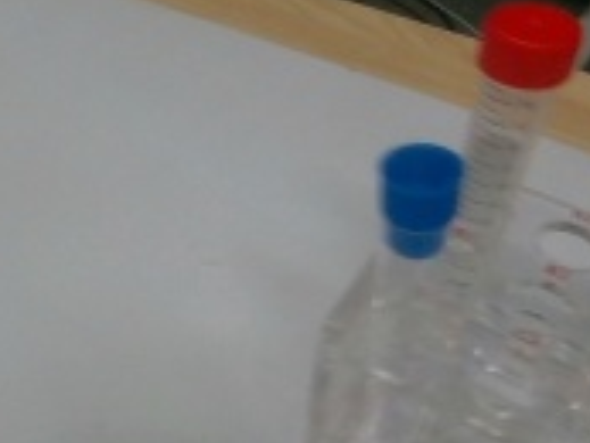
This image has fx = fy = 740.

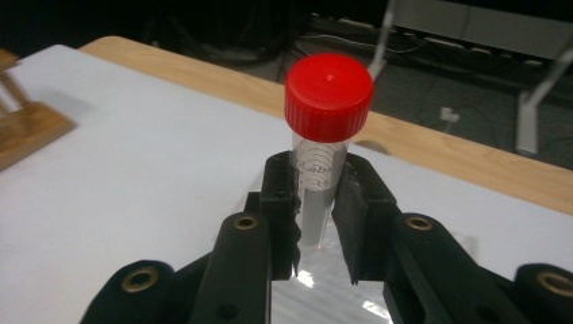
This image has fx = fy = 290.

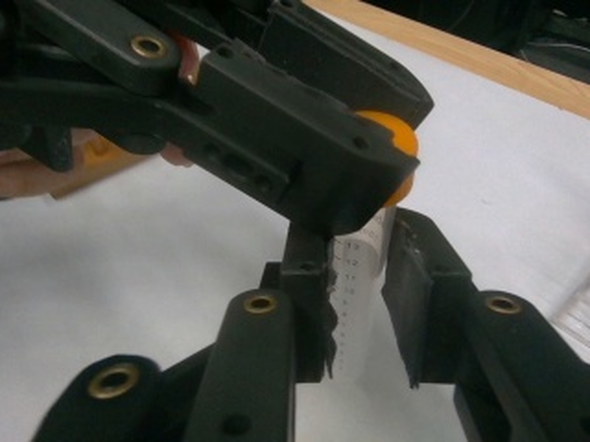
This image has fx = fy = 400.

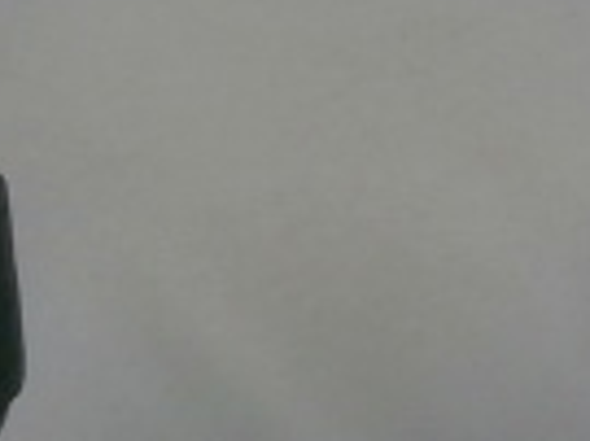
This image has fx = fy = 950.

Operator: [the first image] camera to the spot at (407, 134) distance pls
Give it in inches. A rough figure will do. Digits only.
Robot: 14
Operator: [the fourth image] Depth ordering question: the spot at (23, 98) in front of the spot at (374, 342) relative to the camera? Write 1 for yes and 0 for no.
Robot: 0
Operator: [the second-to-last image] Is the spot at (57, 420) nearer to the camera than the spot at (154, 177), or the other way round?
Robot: spot at (57, 420)
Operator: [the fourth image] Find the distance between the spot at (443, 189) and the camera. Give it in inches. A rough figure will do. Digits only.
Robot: 9
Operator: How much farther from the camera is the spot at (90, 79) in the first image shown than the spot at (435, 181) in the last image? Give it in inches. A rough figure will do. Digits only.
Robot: 6
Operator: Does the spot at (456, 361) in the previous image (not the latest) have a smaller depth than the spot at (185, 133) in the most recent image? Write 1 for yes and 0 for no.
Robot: 1
